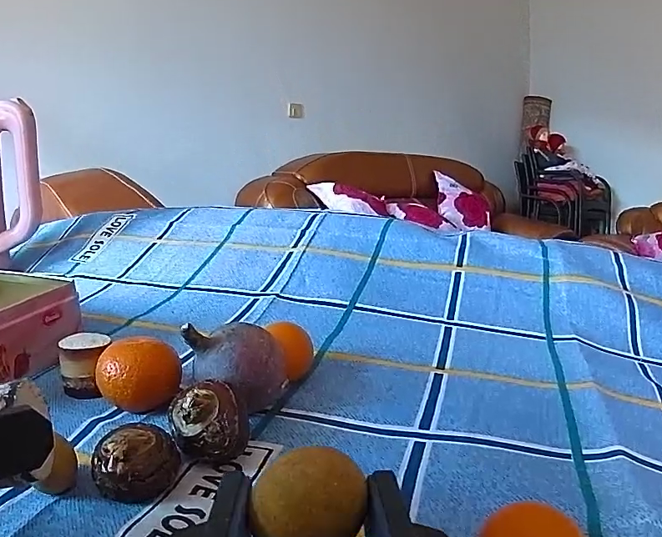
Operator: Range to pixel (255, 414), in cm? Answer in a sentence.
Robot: It's 25 cm away.
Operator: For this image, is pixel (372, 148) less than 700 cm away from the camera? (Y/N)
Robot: Y
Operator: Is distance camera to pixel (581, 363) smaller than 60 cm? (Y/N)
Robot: Y
